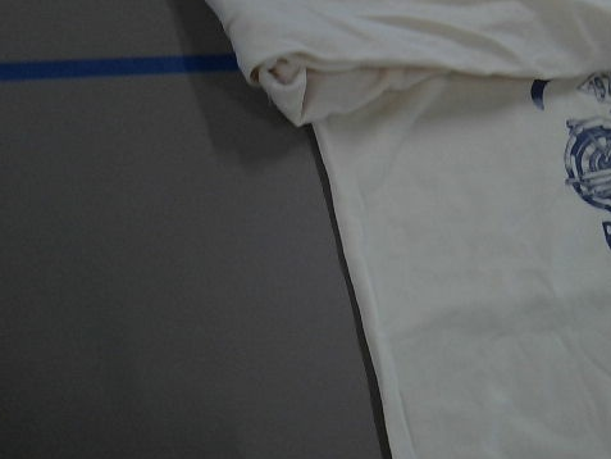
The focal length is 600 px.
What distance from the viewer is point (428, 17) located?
0.32 metres

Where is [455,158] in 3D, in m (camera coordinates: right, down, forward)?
(0.076, -0.036, 0.306)

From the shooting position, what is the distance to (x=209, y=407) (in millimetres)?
249

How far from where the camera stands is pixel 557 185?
1.022ft

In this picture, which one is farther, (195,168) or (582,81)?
(582,81)

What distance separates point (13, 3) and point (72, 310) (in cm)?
15.9

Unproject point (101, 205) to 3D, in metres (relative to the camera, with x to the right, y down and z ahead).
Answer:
(-0.092, -0.011, 0.272)

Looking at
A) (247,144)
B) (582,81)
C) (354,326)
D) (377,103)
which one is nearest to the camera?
(354,326)

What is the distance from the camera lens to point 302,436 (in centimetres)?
25.1

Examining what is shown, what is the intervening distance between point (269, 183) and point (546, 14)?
0.19 m

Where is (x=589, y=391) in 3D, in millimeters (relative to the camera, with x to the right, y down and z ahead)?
(134, 76, 276)

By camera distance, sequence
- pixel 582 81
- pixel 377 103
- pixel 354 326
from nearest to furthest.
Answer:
pixel 354 326, pixel 377 103, pixel 582 81

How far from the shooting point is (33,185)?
27.0cm

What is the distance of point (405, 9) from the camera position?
1.057 feet

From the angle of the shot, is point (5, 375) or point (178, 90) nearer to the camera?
point (5, 375)

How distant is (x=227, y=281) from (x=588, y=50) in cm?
24.1

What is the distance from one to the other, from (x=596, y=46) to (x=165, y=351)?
28.7cm

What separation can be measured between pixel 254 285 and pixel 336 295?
1.51 inches

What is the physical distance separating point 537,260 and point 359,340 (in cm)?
9.9

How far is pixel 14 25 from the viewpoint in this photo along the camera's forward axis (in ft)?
0.96

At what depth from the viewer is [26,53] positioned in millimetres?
289

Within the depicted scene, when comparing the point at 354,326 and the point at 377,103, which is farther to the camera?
the point at 377,103

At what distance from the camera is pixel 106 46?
0.30m
